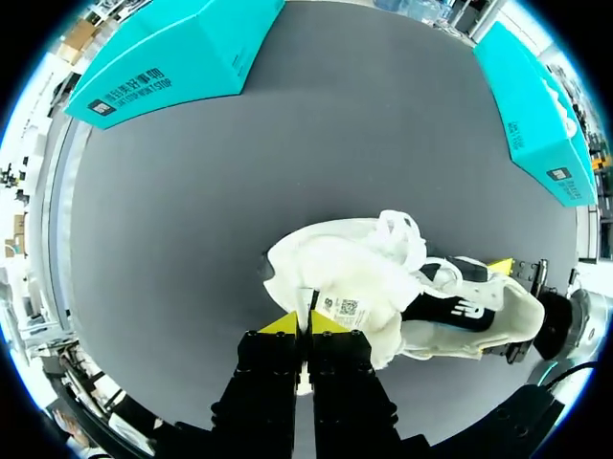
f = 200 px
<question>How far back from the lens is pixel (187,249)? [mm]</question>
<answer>210 mm</answer>
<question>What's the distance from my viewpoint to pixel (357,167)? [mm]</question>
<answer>198 mm</answer>
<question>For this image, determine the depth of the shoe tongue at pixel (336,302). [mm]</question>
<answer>128 mm</answer>
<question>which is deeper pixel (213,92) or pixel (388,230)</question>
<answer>pixel (213,92)</answer>
